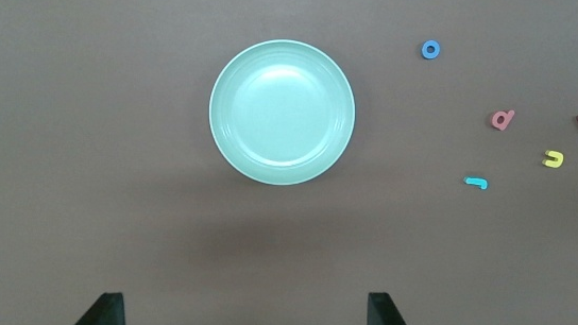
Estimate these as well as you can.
<question>I need the approach-axis distance from the fingertips to the green plate located at (283, 103). Reply in plain English.</question>
<answer>About 42.3 cm along the axis.</answer>
<question>how much do we shift the wrist sideways to center the fingers on the green plate located at (283, 103)
Reply in plain English.</question>
<answer>About 2.3 cm to the right, I think.</answer>
<question>In the gripper's own coordinates, how far up or down is the green plate located at (283, 103) from its approach axis? Reply in plain English.</question>
<answer>That's 8.5 cm up, gripper frame.</answer>
